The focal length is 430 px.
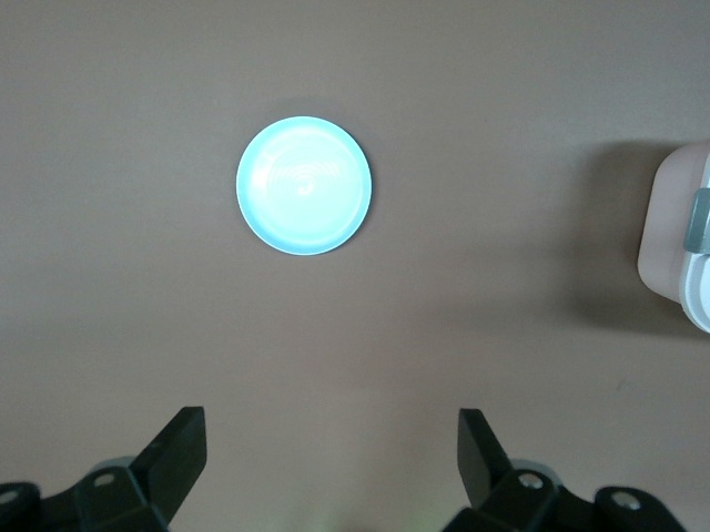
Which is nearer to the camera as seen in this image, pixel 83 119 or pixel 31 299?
pixel 83 119

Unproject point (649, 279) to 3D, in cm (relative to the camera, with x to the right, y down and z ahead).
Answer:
(37.5, 1.2, 54.9)

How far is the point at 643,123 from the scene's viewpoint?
554 millimetres

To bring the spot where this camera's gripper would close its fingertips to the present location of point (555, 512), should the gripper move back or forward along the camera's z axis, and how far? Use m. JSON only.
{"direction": "back", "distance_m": 0.067}

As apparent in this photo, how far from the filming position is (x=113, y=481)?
0.339ft

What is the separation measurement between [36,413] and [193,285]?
1.143 feet

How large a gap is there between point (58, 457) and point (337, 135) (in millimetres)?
679

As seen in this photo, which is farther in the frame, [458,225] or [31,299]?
[31,299]

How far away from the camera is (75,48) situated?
586 mm

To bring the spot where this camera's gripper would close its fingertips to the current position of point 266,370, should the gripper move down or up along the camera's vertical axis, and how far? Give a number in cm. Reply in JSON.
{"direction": "down", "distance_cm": 8.8}

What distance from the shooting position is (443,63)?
0.559m

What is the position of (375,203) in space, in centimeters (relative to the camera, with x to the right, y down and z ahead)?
(2.3, -9.3, 59.4)

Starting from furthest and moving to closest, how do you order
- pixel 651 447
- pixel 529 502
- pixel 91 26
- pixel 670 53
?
pixel 651 447 → pixel 91 26 → pixel 670 53 → pixel 529 502

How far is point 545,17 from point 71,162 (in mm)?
675

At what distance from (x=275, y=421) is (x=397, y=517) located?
245 mm

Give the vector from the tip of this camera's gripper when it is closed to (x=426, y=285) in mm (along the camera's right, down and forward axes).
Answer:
(106, -42, 444)

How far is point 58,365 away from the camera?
2.187ft

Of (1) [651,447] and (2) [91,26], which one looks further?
(1) [651,447]

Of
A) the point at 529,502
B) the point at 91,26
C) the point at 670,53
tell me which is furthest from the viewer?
the point at 91,26

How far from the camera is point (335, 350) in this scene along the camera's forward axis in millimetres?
633

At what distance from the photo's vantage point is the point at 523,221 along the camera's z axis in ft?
1.918

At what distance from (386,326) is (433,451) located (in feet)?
0.684

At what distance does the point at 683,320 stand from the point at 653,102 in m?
0.299

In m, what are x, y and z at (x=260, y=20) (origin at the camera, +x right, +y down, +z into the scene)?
(-0.130, -0.332, 0.565)

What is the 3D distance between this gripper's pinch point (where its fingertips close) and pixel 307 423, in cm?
52.4

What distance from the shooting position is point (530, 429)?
632 mm

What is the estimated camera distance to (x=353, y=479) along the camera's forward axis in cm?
66.5
